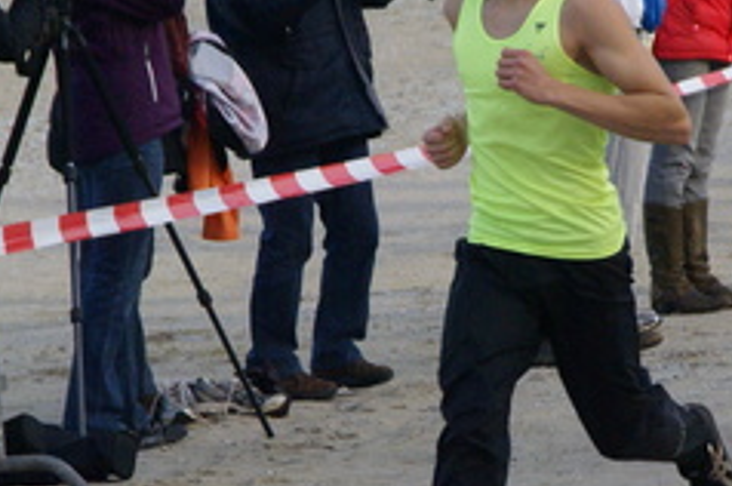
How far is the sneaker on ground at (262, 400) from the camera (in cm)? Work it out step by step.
Opposite edges: (227, 392), (287, 413)
Actual size ~ 24.0 cm
Apparent size = sqrt((287 - 227)**2 + (413 - 392)**2) = 64 px
Focal length ~ 5000 px
Distance = focal length * actual size / apparent size = 5000 * 24.0 / 64 = 1875.0 cm
